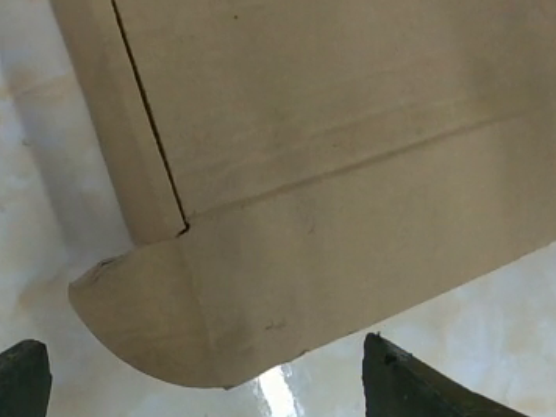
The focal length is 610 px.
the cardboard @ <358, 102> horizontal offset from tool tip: 5 centimetres to the right
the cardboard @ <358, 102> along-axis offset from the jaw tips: 8 centimetres
